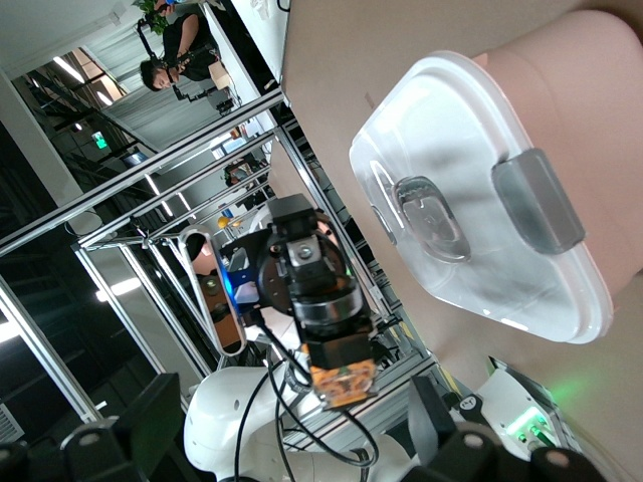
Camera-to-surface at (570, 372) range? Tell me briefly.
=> Maybe 61.7 cm.
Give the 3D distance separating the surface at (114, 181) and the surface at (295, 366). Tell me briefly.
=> Close to 125.8 cm.
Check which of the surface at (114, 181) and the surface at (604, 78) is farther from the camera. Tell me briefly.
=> Probably the surface at (114, 181).
